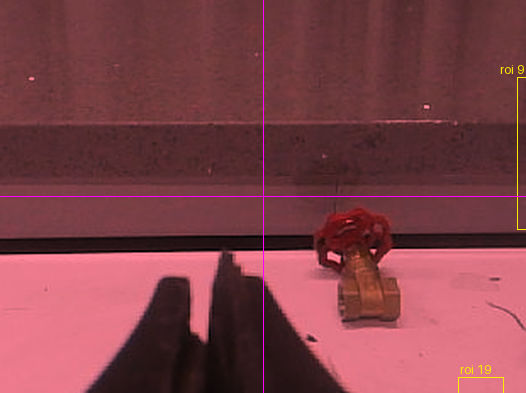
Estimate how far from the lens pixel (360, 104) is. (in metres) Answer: 0.595 meters
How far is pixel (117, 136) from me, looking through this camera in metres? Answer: 0.549 meters
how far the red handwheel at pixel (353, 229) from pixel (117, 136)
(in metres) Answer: 0.167 meters
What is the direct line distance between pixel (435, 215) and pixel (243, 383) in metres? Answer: 0.525 meters
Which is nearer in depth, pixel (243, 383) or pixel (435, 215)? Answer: pixel (243, 383)
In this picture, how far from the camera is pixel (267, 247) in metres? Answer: 0.592 meters
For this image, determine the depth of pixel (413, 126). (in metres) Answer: 0.559 meters
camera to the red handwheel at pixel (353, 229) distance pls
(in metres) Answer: 0.537 meters
